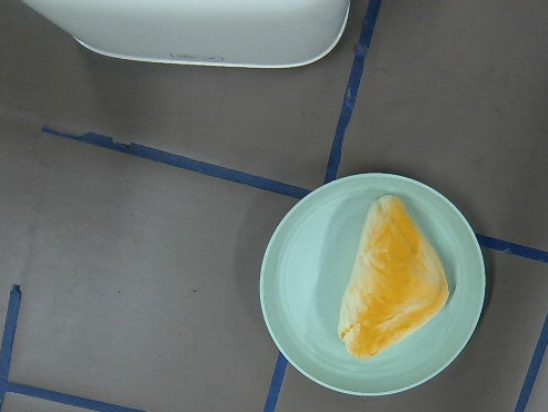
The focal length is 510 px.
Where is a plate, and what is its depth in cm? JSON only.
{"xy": [310, 251], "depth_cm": 46.3}
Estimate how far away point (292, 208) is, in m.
0.438
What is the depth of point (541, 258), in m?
0.483
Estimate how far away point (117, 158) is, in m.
0.447
